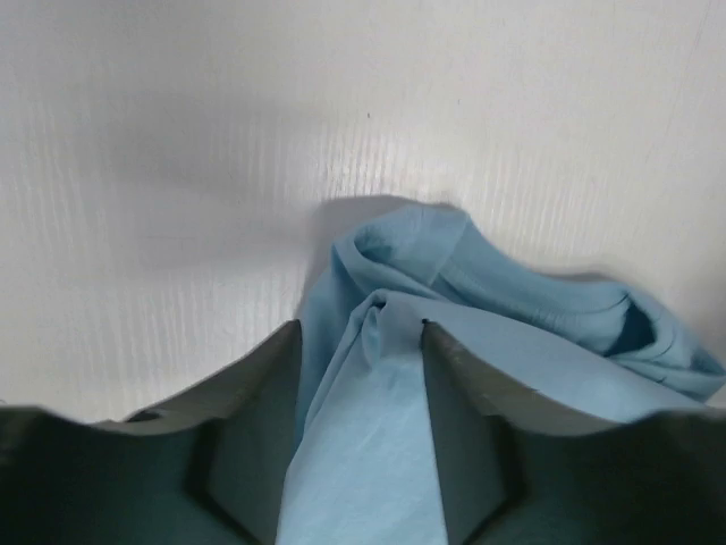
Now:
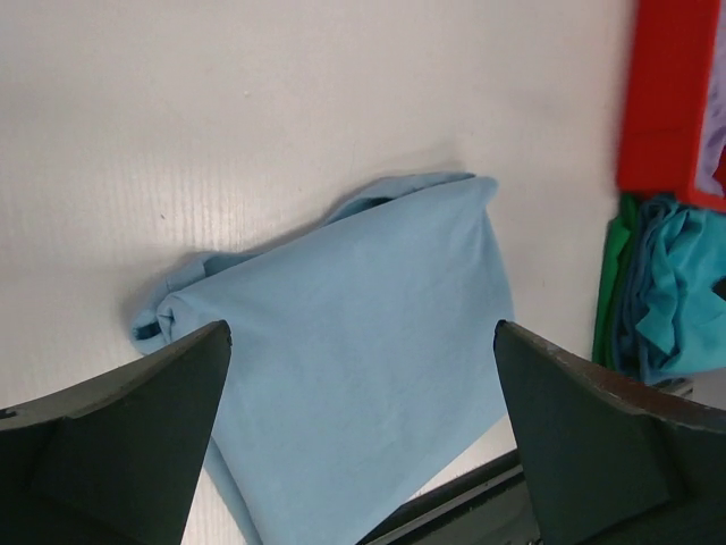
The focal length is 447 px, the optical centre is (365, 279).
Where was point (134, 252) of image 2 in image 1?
hidden
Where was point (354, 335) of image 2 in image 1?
out of view
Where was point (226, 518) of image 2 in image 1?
out of view
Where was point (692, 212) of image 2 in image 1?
out of view
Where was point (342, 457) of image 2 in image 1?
out of view
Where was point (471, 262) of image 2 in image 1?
hidden
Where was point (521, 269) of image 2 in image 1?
hidden
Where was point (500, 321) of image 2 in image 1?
on the gripper
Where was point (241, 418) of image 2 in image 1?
out of view
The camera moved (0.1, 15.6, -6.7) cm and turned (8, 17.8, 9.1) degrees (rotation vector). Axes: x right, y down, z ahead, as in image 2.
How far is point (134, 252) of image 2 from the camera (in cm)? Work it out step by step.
In image 1: hidden, so can't triangulate
Depth by eye ≈ 22.8 cm
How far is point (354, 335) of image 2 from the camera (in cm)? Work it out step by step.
In image 1: out of view, so can't triangulate
Depth by eye ≈ 29.6 cm
